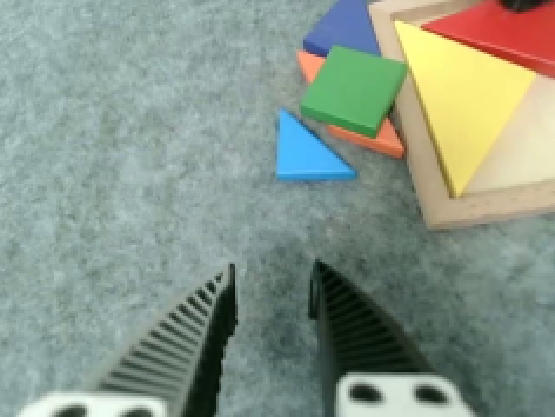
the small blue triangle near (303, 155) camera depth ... 16 centimeters
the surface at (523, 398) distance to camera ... 13 centimeters
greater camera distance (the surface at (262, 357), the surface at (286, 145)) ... The surface at (286, 145)
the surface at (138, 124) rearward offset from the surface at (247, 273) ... 3 centimeters
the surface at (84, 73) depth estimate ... 19 centimeters
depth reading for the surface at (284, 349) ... 14 centimeters
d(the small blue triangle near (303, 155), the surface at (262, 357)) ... 8 centimeters
